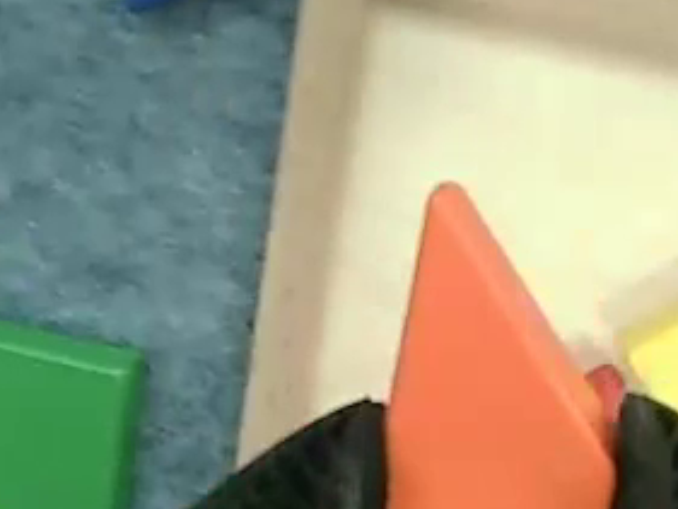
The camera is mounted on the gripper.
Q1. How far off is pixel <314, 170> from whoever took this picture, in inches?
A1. The distance from the camera to pixel <314, 170> is 6.7 in.

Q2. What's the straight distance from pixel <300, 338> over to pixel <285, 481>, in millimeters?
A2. A string stretched from pixel <300, 338> to pixel <285, 481> would measure 72 mm.

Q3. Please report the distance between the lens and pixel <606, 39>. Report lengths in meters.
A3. The range from the camera to pixel <606, 39> is 0.157 m.

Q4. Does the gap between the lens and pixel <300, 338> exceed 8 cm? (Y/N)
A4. Y

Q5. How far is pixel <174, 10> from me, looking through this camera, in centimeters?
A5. From the lens, pixel <174, 10> is about 17.7 cm away.

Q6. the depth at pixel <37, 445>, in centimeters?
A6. Pixel <37, 445> appears at a camera distance of 19.5 cm.

